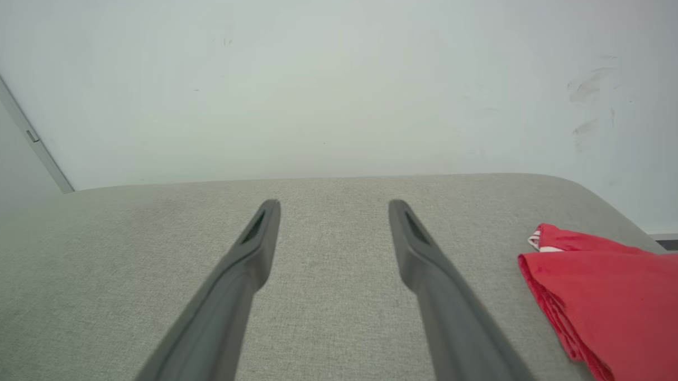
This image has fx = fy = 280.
more distant of the spot at pixel <215, 196> / the garment at pixel <605, 295>: the spot at pixel <215, 196>
more distant of the spot at pixel <573, 211> / the spot at pixel <91, 93>: the spot at pixel <91, 93>
more distant of the spot at pixel <75, 358> / the spot at pixel <324, 200>: the spot at pixel <324, 200>
more distant of the spot at pixel <437, 333> / the spot at pixel <316, 344>: the spot at pixel <316, 344>
Euclidean the spot at pixel <91, 93>–the garment at pixel <605, 295>: 39.8 in
true distance the spot at pixel <215, 196> to the spot at pixel <324, 200>: 7.9 in
the spot at pixel <437, 333> ↔ the spot at pixel <573, 211> distance: 17.3 in
